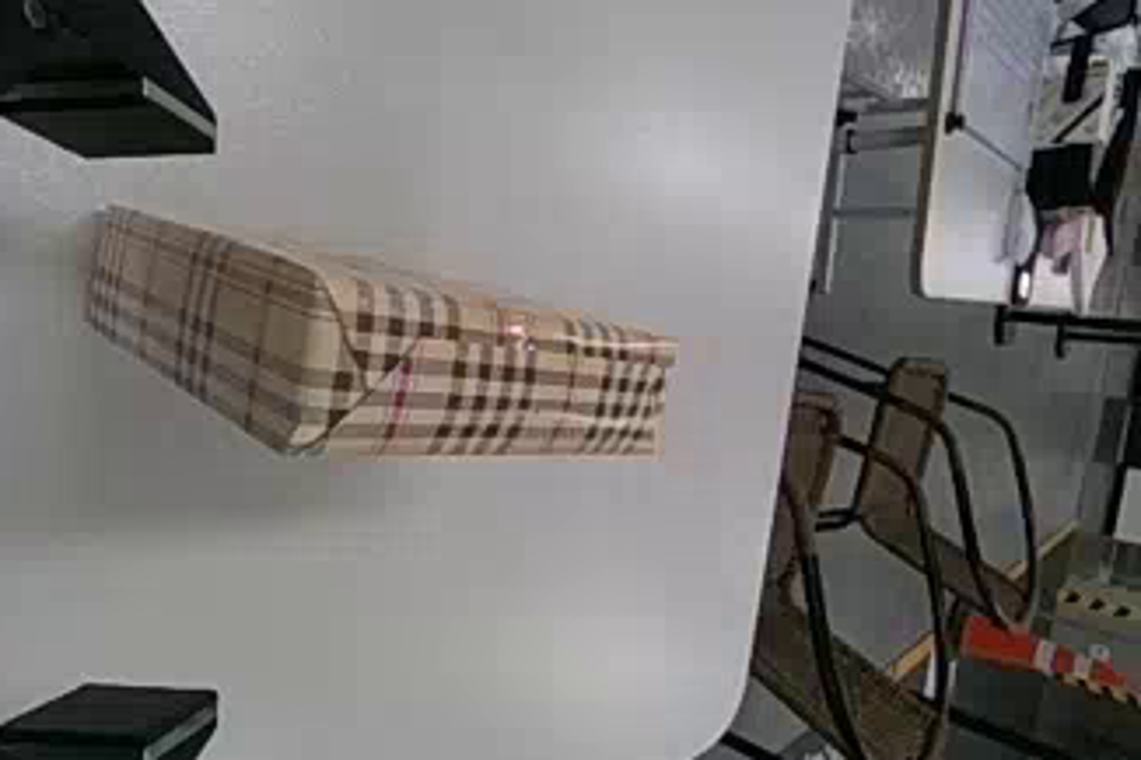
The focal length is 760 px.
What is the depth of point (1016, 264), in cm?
121.0
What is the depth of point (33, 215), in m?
0.177
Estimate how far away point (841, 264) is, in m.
2.400
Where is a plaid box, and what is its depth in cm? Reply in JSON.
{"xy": [358, 358], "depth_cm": 12.2}
